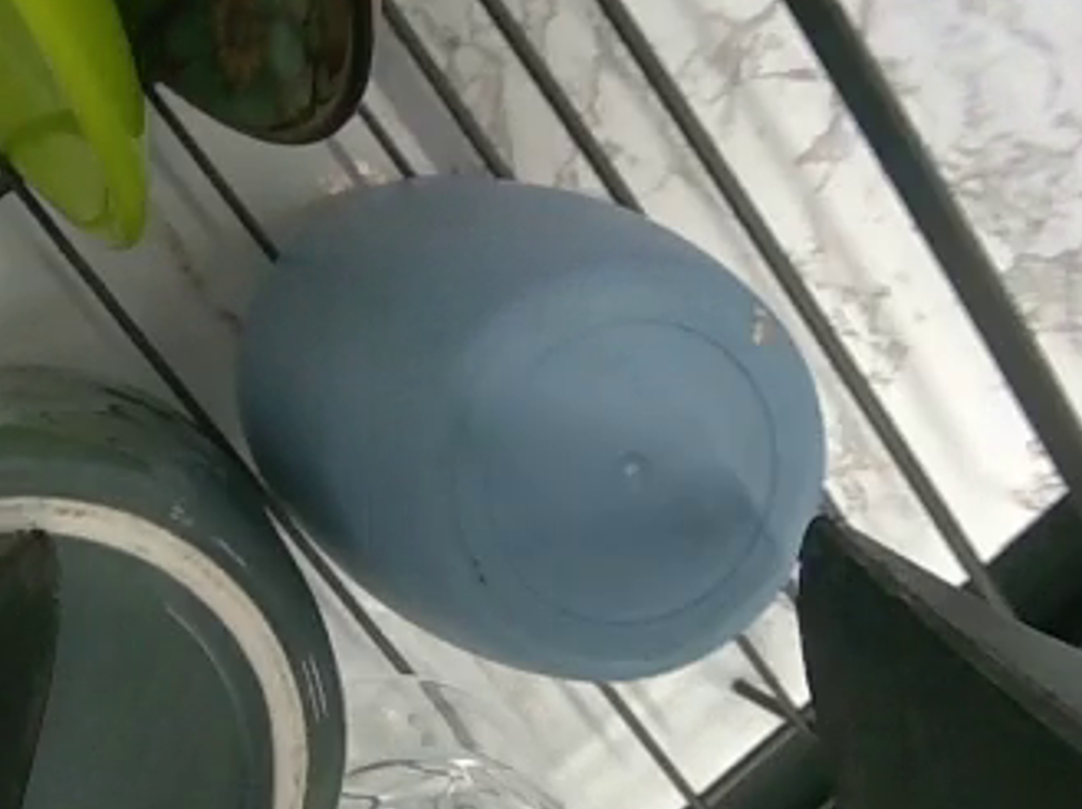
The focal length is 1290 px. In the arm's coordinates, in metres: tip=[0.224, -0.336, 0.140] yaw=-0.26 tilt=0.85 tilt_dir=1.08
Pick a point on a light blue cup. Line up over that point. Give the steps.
Light blue cup: pixel (521, 406)
Going straight down, the gripper lands at: (421, 561)
Error right in the picture: about 0.009 m
Error up in the picture: about 0.019 m
Picture right, in the arm's axes = (cos(yaw), sin(yaw)) = (cos(-0.26), sin(-0.26)) = (0.966, -0.257)
Picture up, in the arm's axes = (-sin(yaw), cos(yaw)) = (0.257, 0.966)
Move = error right * picture right + error up * picture up = 0.009 * (0.966, -0.257) + 0.019 * (0.257, 0.966) = (0.014, 0.016) m
New position = tip + move = (0.224, -0.336) + (0.014, 0.016) = (0.238, -0.320) m
Distance to move = sqrt(0.014^2 + 0.016^2) = 0.021 m
Lined up before moving (within 0.02 m)? 0.021 >= 0.02, so no
